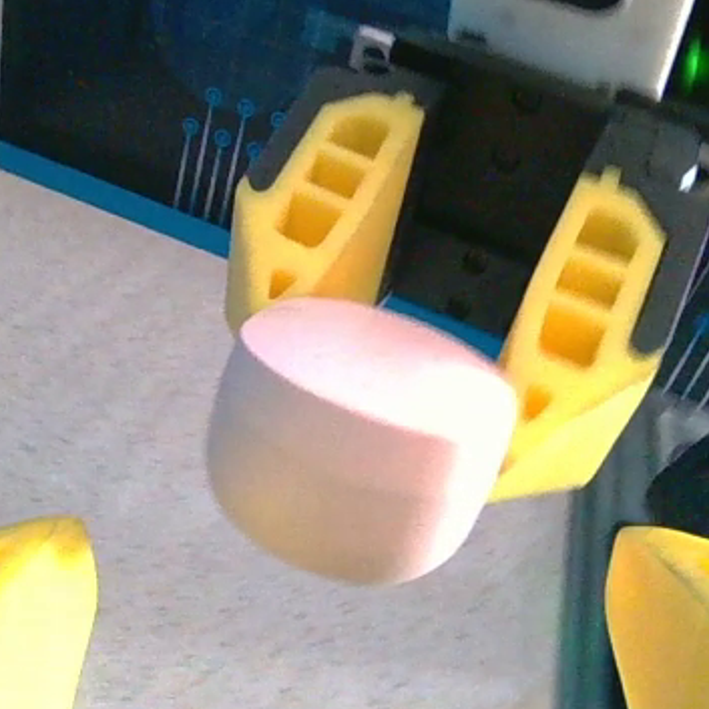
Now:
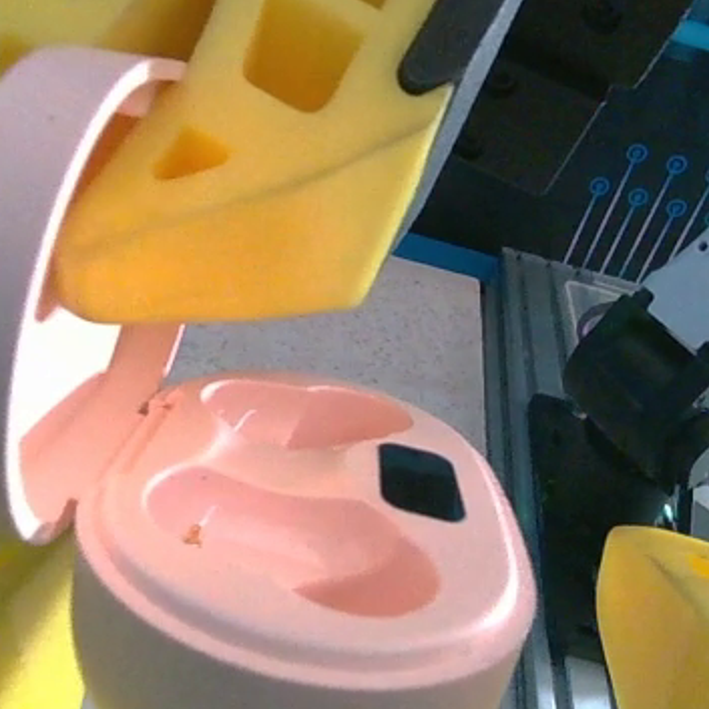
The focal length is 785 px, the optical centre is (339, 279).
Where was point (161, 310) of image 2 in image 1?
moved
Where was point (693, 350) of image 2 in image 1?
out of view
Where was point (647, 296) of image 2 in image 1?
out of view
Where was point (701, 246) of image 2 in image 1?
out of view
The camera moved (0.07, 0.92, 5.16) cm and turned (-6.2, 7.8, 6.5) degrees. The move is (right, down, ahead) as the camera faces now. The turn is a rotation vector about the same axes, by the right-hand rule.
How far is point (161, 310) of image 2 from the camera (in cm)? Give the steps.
In image 1: it moved, so can't triangulate
Depth ~ 7.6 cm
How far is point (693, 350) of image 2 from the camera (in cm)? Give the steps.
In image 1: out of view, so can't triangulate
Depth ~ 38.5 cm
